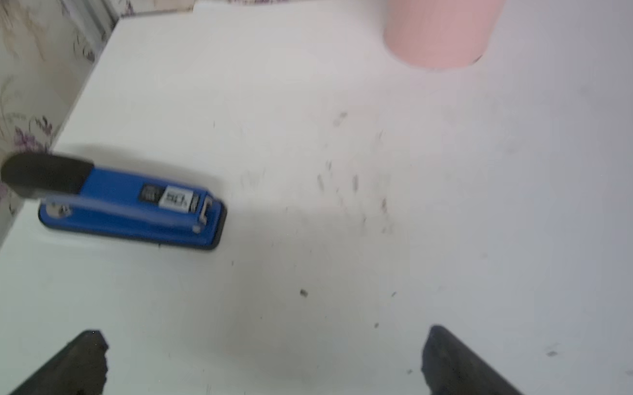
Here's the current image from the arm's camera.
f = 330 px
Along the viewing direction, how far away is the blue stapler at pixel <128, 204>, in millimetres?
196

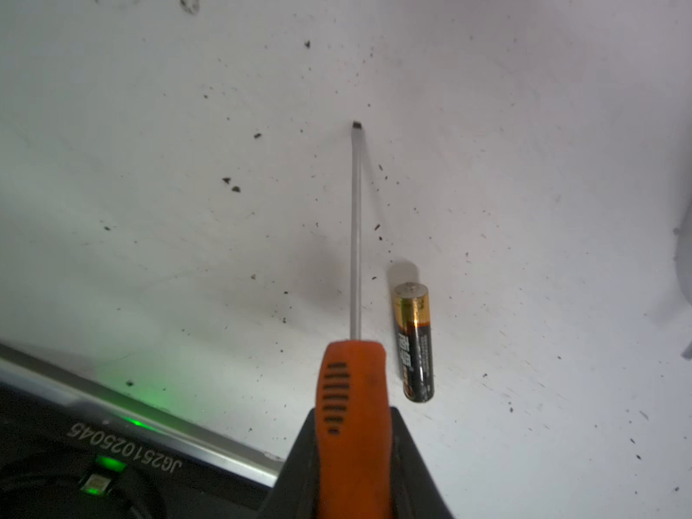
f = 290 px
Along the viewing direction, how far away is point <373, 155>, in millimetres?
110

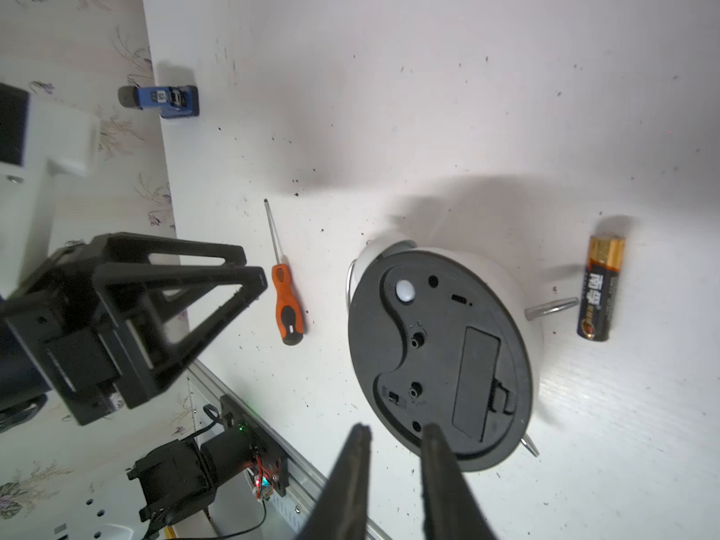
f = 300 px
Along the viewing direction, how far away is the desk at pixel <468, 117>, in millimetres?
178

